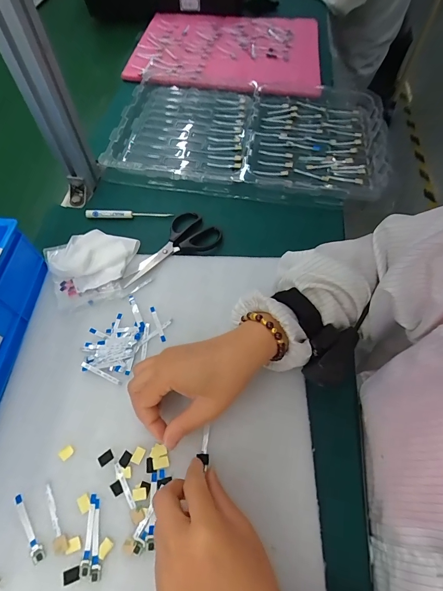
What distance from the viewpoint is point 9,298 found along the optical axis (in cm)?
37.5

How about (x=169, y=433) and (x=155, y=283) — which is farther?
(x=155, y=283)

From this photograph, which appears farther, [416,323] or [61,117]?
[61,117]

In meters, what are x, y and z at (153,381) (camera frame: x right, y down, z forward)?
(-0.065, 0.081, 0.310)

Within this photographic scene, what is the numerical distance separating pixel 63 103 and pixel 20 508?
467mm

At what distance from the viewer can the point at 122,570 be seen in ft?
0.92

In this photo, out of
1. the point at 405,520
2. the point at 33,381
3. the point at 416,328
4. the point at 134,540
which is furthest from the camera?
the point at 33,381

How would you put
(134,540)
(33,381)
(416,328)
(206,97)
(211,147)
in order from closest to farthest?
(134,540) < (416,328) < (33,381) < (211,147) < (206,97)

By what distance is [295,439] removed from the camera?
0.34 m

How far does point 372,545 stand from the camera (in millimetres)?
307

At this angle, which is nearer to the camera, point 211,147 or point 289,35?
point 211,147

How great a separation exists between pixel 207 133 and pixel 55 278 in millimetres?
382

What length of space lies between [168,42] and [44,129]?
19.62 inches

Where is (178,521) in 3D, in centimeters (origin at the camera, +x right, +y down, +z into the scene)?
(-3.3, 17.4, 25.2)

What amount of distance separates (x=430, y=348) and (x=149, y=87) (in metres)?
0.69

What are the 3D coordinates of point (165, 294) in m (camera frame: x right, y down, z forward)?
(-0.072, -0.001, 0.424)

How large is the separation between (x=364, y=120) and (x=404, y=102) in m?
1.32

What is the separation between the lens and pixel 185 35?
786 millimetres

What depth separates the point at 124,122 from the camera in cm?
58.2

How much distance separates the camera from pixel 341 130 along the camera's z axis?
591 mm

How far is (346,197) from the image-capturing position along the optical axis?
1.652ft

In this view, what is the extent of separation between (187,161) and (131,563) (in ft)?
1.78

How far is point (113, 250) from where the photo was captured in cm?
44.5
